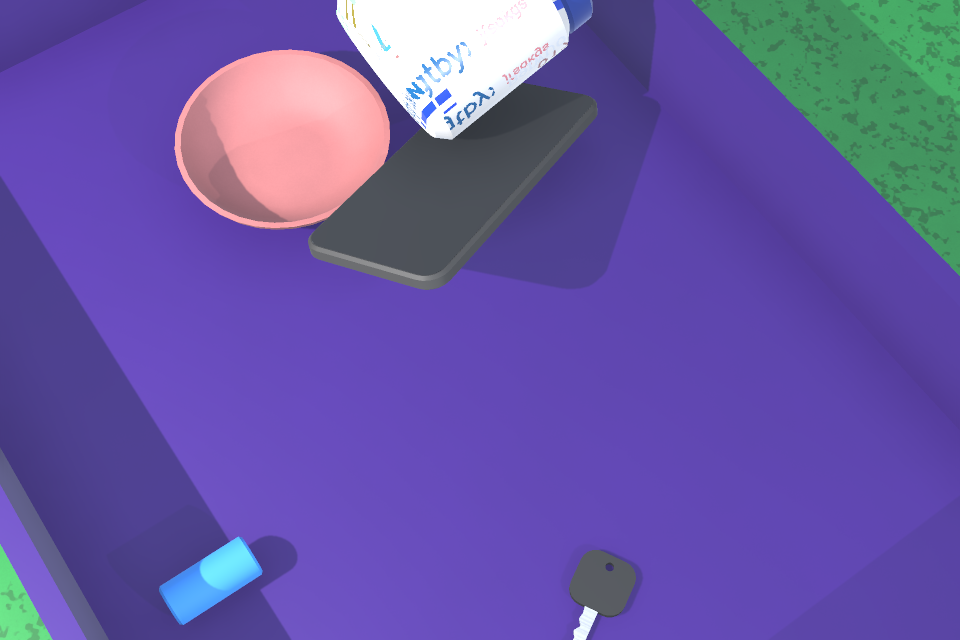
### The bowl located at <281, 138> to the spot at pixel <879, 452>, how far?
They're about 340 mm apart.

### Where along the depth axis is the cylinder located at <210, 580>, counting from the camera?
It's roughly 552 mm from the lens.

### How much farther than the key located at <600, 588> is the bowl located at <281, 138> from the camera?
That's about 104 mm.

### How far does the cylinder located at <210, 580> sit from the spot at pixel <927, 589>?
~319 mm

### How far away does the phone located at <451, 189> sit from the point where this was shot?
The depth is 611 mm.

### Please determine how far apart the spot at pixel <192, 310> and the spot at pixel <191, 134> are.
Close to 93 mm.

